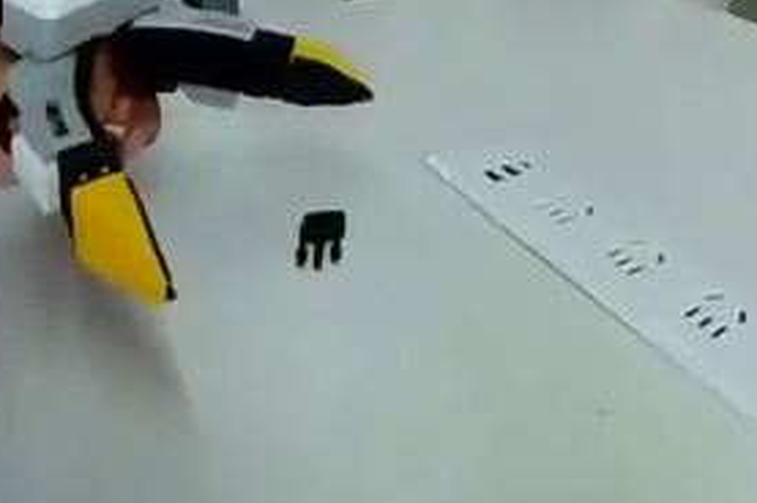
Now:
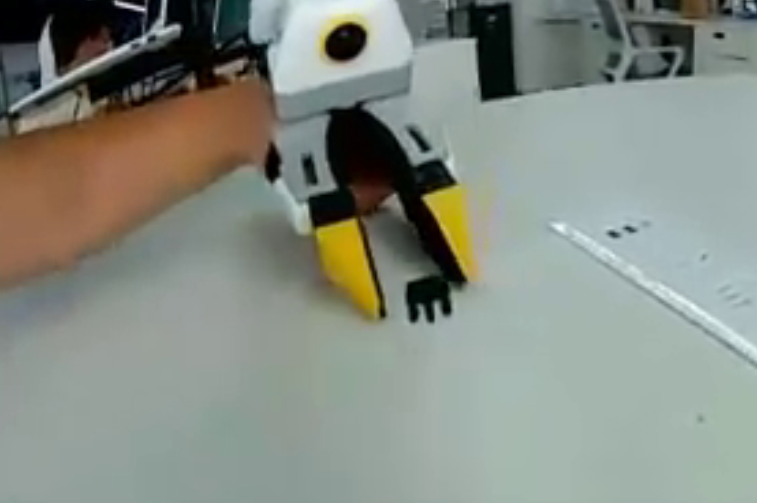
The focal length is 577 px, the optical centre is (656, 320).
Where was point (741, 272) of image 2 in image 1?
[629, 229]
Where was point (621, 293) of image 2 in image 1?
[503, 252]
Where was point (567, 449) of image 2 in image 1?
[464, 453]
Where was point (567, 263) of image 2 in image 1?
[442, 211]
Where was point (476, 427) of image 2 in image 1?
[364, 427]
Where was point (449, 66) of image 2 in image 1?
out of view
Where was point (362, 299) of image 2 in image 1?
moved
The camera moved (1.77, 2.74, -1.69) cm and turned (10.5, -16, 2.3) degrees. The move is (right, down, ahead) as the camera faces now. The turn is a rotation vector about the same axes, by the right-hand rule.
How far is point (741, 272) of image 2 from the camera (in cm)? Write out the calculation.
In image 1: (629, 229)
Lens distortion: small
With the camera's turn undone = (629, 229) rotated by (-10.5, 16, -2.3) degrees = (791, 333)
Parallax in y = 333 - 272 = 61 px
Pixels from centre = 333 - 320 = 13 px
Depth = (focal length * move down - pixels from centre * move ahead) / parallax = (577 * 2.74 - 13 * (-1.69)) / 61 = (1580.98 - (-21.97)) / 61 = 1602.95 / 61 = 26.3 cm
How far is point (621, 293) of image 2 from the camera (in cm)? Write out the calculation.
In image 1: (503, 252)
Lens distortion: small
With the camera's turn undone = (503, 252) rotated by (-10.5, 16, -2.3) degrees = (668, 362)
Parallax in y = 362 - 293 = 69 px
Pixels from centre = 362 - 320 = 42 px
Depth = (focal length * move down - pixels from centre * move ahead) / parallax = (577 * 2.74 - 42 * (-1.69)) / 69 = (1580.98 - (-70.98)) / 69 = 1651.96 / 69 = 23.9 cm
